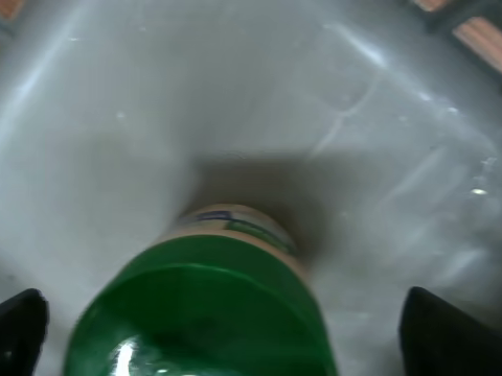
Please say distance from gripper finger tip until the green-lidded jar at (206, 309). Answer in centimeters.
1.9

